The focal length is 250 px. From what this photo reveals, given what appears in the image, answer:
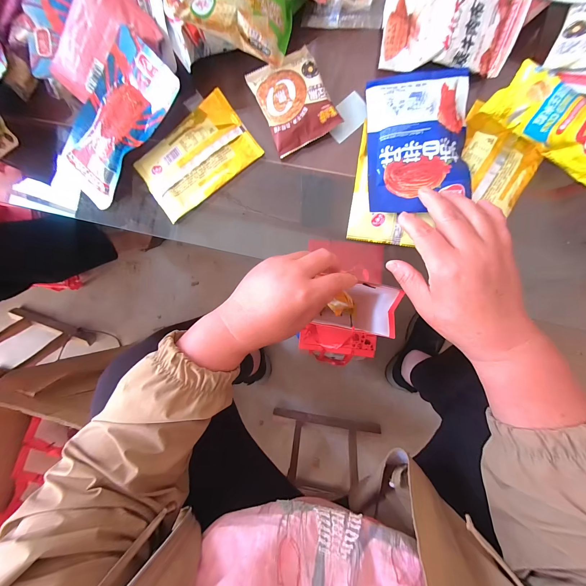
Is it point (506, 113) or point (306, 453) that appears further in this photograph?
point (306, 453)

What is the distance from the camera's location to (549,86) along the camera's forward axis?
26.2 cm

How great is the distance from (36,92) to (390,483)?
0.733 metres

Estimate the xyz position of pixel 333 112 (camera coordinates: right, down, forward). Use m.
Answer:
(0.051, -0.226, 0.319)

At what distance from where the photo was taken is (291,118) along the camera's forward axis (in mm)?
316

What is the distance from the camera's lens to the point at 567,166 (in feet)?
0.949

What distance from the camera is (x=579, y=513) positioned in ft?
0.642

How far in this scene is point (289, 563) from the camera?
21.5 centimetres

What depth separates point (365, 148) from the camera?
320 mm

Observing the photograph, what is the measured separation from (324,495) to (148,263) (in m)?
0.820

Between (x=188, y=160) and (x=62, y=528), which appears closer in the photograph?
(x=62, y=528)

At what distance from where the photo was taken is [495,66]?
11.84 inches

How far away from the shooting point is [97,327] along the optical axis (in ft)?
2.861

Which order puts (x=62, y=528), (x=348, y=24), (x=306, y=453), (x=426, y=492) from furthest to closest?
(x=306, y=453) > (x=348, y=24) > (x=426, y=492) > (x=62, y=528)

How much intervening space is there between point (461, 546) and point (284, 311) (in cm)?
28.5

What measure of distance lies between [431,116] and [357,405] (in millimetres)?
750

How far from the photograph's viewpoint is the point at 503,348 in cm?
22.2

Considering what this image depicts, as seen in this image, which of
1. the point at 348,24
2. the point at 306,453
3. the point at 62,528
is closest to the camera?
the point at 62,528

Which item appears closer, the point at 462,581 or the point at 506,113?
the point at 462,581

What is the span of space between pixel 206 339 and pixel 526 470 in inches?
12.30

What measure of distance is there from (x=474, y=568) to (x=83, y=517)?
13.38 inches

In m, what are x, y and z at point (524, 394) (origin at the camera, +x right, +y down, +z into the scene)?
(0.199, 0.087, 0.218)

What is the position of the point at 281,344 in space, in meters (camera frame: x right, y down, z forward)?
(-0.036, 0.163, 0.808)
